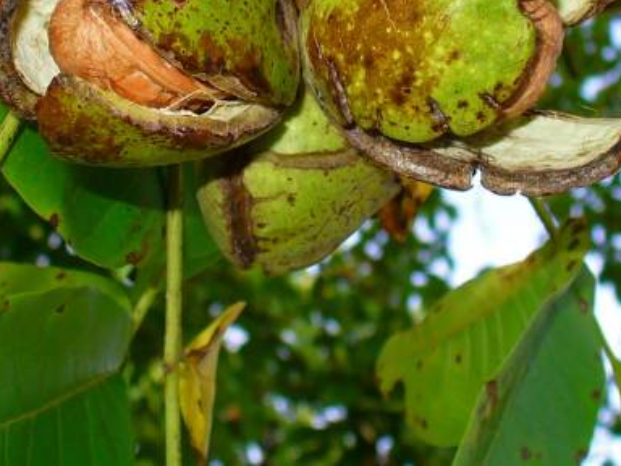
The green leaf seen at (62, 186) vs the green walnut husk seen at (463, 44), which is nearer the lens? the green walnut husk
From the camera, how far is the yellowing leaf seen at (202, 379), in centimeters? 38.5 centimeters
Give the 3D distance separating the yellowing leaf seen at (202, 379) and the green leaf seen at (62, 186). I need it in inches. 2.1 inches
